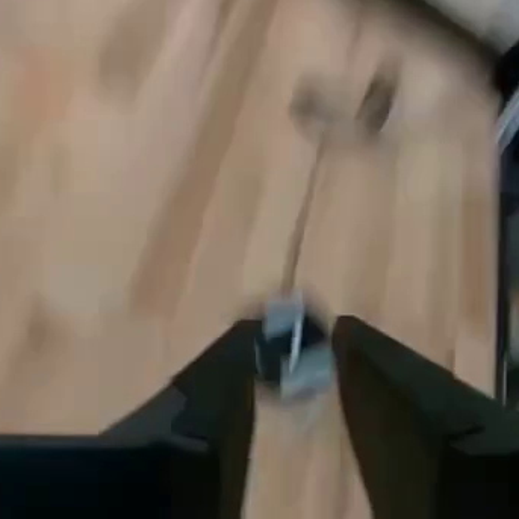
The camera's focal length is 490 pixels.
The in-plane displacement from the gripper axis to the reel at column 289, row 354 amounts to 0.021m right and 0.142m down.
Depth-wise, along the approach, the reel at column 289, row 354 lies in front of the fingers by 0.221m.
